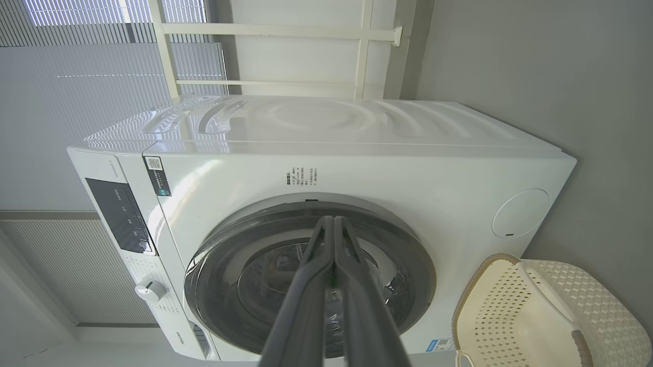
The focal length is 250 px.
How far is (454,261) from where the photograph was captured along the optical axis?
18.52 inches

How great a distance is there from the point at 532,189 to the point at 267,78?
94.4 cm

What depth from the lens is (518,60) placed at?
505 mm

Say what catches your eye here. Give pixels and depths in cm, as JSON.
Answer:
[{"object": "basket", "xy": [571, 289], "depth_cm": 31.7}, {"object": "door", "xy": [412, 269], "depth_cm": 41.4}]

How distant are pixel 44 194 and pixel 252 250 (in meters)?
1.56

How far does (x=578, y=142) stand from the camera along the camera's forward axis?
38.7 centimetres

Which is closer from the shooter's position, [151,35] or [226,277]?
[226,277]

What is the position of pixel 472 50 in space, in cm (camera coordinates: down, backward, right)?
(-35.1, -65.1, 38.9)

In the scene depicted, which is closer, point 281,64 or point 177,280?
point 177,280

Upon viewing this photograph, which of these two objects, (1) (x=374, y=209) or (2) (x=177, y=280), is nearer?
(1) (x=374, y=209)

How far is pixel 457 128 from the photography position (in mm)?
468

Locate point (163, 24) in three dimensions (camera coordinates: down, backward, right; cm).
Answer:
(-54.5, -83.3, -55.4)

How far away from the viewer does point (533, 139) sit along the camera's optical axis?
429 millimetres

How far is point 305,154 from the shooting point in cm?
35.1

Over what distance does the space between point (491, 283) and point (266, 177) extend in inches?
18.00

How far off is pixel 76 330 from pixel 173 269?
217.1cm

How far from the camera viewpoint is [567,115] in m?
0.41

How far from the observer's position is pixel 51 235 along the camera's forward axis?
1310 millimetres
